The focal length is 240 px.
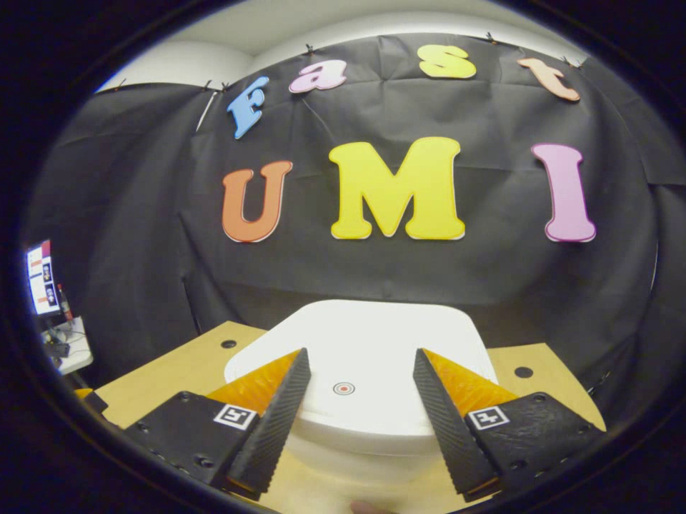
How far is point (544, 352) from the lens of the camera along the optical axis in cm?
40.0

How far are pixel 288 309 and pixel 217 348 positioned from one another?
28.9cm

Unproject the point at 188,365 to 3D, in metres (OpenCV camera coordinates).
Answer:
(-0.470, 0.349, 0.482)

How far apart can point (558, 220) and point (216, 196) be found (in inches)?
44.03

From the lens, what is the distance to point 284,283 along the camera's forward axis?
683 mm

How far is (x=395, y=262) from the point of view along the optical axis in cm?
56.5

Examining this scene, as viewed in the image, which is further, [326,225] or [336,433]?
[326,225]

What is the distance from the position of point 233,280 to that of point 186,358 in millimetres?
365

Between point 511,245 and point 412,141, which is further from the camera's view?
point 412,141

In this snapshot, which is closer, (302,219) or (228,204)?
(302,219)

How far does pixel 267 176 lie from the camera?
0.686 m

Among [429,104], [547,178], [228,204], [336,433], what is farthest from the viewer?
[228,204]

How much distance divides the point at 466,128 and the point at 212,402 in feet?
2.328

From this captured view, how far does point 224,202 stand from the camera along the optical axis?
76.4cm

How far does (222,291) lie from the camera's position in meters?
0.798

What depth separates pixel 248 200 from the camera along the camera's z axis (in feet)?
2.358

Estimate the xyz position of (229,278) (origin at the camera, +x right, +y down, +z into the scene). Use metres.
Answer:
(-0.426, 0.084, 0.769)

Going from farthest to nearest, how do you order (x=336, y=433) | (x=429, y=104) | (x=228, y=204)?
(x=228, y=204) > (x=429, y=104) > (x=336, y=433)

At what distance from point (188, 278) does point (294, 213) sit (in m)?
0.642

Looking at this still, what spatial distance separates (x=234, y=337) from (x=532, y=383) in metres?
0.895

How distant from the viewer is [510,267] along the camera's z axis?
1.439 feet

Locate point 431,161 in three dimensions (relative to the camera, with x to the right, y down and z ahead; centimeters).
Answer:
(21.7, -27.8, 50.0)

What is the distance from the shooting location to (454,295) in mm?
505
